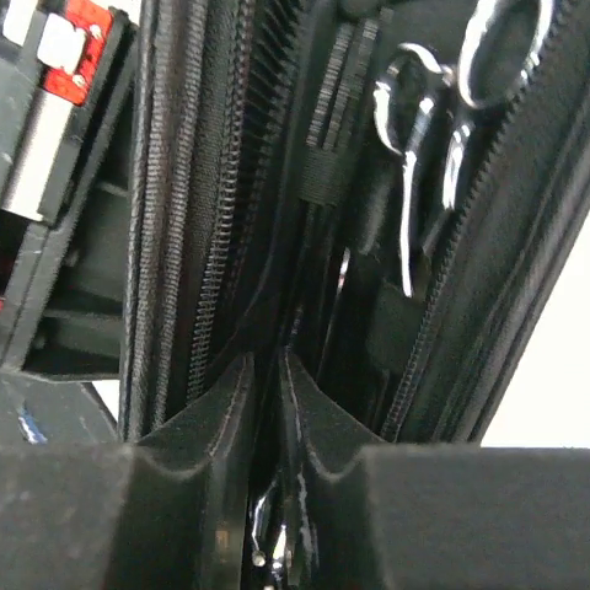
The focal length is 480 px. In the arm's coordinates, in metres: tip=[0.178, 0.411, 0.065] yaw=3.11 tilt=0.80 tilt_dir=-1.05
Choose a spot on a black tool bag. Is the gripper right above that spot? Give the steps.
Black tool bag: at (295, 246)
Going straight down, the gripper lands at: (288, 348)
Error right in the image ~ 0.002 m
Error up in the image ~ 0.034 m
Image right, in the arm's axes = (cos(yaw), sin(yaw)) = (cos(3.11), sin(3.11)) = (-1.000, 0.032)
Image up, in the arm's axes = (-sin(yaw), cos(yaw)) = (-0.032, -1.000)
Move = error right * image right + error up * image up = 0.002 * (-1.000, 0.032) + 0.034 * (-0.032, -1.000) = (-0.003, -0.034) m
New position = tip + move = (0.178, 0.411) + (-0.003, -0.034) = (0.175, 0.377) m
Length of the move = sqrt((-0.003)**2 + (-0.034)**2) = 0.034 m
Lined up (within 0.02 m)? 0.034 >= 0.02, so no
